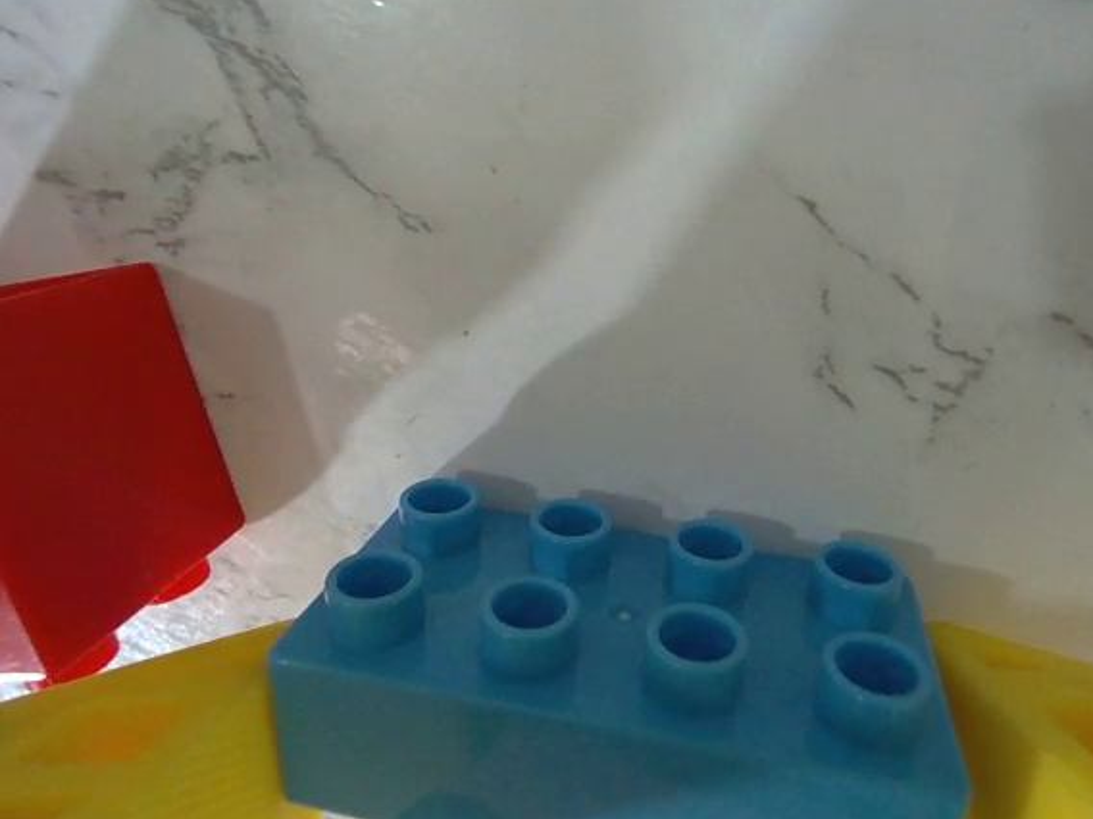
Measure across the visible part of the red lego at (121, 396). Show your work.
Actual size ≈ 4.2 cm
Opposite edges: (121, 268), (121, 623)
Size in pixels = 623 - 268 = 355 px
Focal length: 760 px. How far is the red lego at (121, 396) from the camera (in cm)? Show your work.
Distance = focal length * actual size / size in pixels = 760 * 4.2 / 355 = 9.0 cm
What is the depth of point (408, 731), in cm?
7.1
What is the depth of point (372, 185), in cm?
8.6
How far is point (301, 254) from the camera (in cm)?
9.1
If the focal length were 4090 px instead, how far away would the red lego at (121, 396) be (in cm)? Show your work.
Distance = focal length * actual size / size in pixels = 4090 * 4.2 / 355 = 48.4 cm
